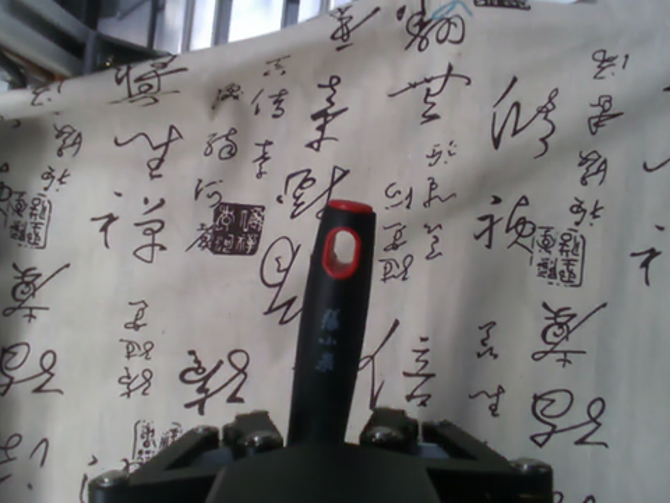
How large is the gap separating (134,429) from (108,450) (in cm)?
2.0

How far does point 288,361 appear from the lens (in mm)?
358

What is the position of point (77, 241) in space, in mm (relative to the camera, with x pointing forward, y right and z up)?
(367, -150, 6)

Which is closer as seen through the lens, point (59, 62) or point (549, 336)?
point (59, 62)

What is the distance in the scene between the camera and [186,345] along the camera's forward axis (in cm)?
36.1

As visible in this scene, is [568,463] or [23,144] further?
[23,144]

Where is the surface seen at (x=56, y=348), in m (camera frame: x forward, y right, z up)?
(0.367, -0.161, -0.056)

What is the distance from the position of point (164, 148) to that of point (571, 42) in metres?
0.236

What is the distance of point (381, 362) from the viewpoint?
0.355 meters

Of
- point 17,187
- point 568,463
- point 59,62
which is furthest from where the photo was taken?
point 17,187

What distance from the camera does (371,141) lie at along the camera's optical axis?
0.355m

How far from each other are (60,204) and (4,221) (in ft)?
0.120

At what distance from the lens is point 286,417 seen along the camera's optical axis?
0.358m

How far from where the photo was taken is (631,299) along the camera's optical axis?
346 millimetres

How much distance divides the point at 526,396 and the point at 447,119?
0.521 feet

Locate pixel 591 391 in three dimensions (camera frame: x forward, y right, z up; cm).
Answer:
(34.6, 13.9, -7.6)

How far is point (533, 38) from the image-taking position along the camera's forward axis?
13.67 inches

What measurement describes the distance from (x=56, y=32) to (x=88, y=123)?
2.64 inches

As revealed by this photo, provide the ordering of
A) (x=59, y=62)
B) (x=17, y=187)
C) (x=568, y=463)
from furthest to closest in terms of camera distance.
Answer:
(x=17, y=187)
(x=568, y=463)
(x=59, y=62)

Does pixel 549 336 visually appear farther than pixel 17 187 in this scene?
No

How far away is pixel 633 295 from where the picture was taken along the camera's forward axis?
0.346m

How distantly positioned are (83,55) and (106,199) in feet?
0.261

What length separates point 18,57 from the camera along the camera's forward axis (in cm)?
30.5
